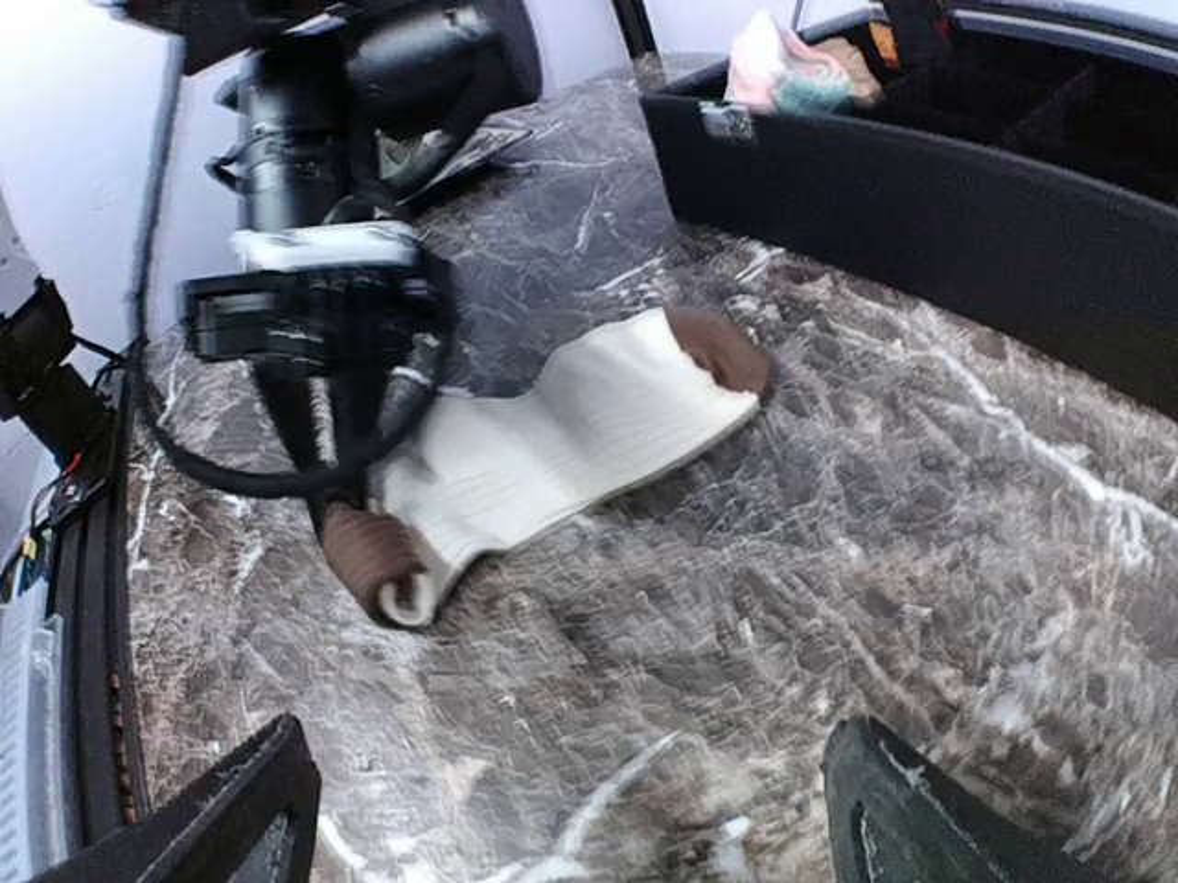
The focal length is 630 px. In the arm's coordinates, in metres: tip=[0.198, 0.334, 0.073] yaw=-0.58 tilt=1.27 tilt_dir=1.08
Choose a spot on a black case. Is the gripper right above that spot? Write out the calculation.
Black case: pixel (1004, 192)
Spot straight below the gripper: (649, 833)
Gap right in the picture ≈ 0.158 m
Gap up in the picture ≈ 0.153 m
Picture right, in the arm's axes = (cos(yaw), sin(yaw)) = (cos(-0.58), sin(-0.58)) = (0.836, -0.548)
Picture up, in the arm's axes = (-sin(yaw), cos(yaw)) = (0.548, 0.836)
Move = gap right * picture right + gap up * picture up = 0.158 * (0.836, -0.548) + 0.153 * (0.548, 0.836) = (0.216, 0.041) m
Goal = tip + move = (0.198, 0.334) + (0.216, 0.041) = (0.414, 0.375) m
Distance to move = sqrt(0.216^2 + 0.041^2) = 0.220 m
Lined up (within 0.02 m)? 0.220 >= 0.02, so no
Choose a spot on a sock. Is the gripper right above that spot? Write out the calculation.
Sock: pixel (632, 400)
Spot straight below the gripper: (649, 833)
Gap right in the picture ≈ 0.008 m (measured parallel to the ground, though from here the point appears left of the landing spot)
Gap up in the picture ≈ 0.158 m
Picture right, in the arm's axes = (cos(yaw), sin(yaw)) = (cos(-0.58), sin(-0.58)) = (0.836, -0.548)
Picture up, in the arm's axes = (-sin(yaw), cos(yaw)) = (0.548, 0.836)
Move = gap right * picture right + gap up * picture up = 0.008 * (0.836, -0.548) + 0.158 * (0.548, 0.836) = (0.093, 0.128) m
Goal = tip + move = (0.198, 0.334) + (0.093, 0.128) = (0.291, 0.462) m
Distance to move = sqrt(0.093^2 + 0.128^2) = 0.158 m
Lined up (within 0.02 m)? 0.158 >= 0.02, so no
